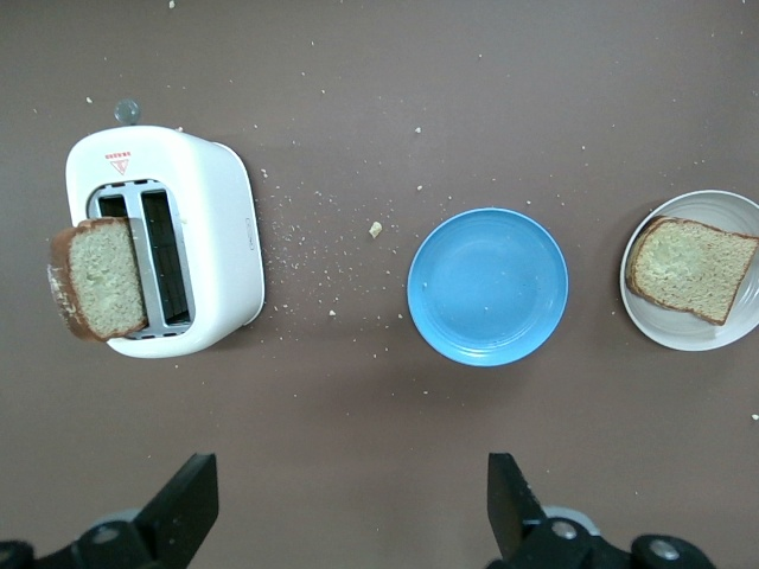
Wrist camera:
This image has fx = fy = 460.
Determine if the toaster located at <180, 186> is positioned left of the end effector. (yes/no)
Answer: Yes
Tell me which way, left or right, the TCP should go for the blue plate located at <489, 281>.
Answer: right
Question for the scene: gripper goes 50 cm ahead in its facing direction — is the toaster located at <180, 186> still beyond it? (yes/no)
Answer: No
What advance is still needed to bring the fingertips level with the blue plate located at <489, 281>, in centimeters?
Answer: 41.9
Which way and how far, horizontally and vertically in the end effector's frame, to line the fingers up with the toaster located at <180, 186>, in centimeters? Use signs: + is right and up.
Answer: [-17.6, 13.4]
